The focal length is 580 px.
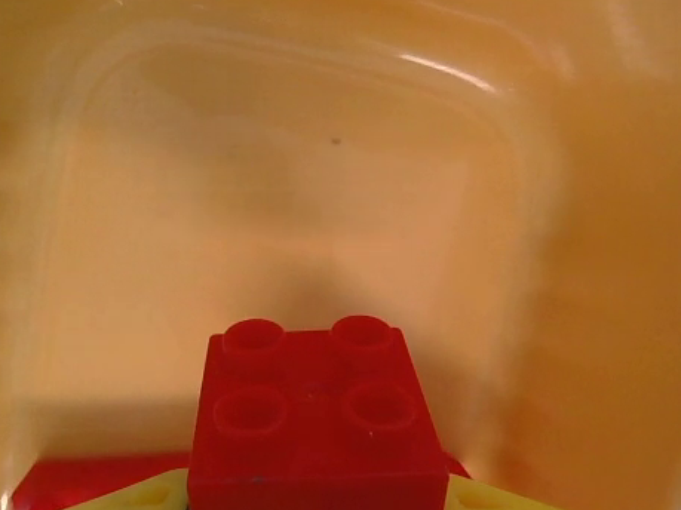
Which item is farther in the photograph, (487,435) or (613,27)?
(487,435)

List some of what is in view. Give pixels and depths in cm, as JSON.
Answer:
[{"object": "orange tray", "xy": [610, 227], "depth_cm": 14.1}, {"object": "red brick", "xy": [313, 421], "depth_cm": 7.1}]

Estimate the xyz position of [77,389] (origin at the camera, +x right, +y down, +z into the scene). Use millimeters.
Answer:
(-71, 36, 151)

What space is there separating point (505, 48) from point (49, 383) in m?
0.14

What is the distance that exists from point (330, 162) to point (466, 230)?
0.137ft

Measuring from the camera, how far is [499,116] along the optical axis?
15.4 cm

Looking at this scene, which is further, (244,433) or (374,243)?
(374,243)

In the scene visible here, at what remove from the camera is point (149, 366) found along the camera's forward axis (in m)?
0.15

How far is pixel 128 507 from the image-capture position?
72mm

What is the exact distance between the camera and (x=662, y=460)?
0.12m

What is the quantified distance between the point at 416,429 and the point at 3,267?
0.382 feet

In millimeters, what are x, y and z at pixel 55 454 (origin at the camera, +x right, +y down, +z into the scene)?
(-79, 55, 153)

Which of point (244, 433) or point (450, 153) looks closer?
point (244, 433)

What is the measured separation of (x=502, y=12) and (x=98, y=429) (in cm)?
14.2

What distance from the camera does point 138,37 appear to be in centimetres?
13.8

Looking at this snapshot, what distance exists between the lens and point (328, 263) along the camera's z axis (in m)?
0.16

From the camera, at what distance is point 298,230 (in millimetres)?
154

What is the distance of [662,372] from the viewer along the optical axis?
0.396 ft
